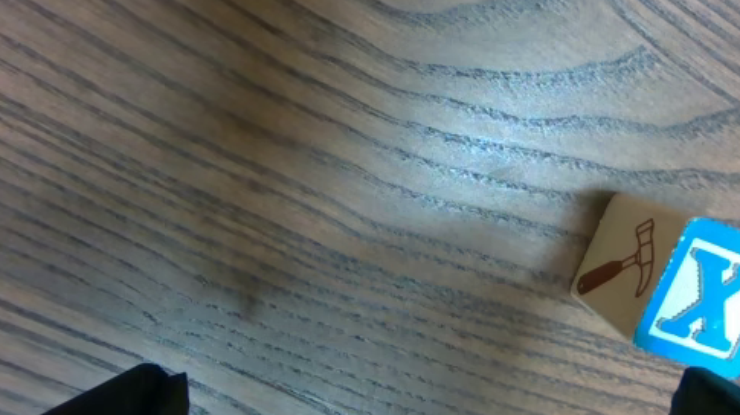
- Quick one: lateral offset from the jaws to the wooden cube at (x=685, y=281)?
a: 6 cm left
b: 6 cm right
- b
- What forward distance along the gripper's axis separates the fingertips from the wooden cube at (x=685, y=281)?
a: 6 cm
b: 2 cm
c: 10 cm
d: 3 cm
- b
